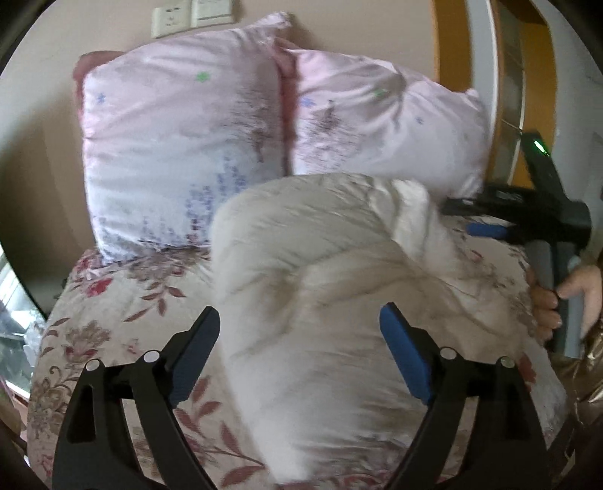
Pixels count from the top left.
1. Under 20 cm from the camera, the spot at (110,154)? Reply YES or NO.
NO.
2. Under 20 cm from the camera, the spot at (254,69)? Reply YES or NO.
NO.
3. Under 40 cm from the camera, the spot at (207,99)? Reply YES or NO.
YES.
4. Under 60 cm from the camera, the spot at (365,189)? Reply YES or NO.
YES.
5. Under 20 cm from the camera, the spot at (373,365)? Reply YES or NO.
YES.
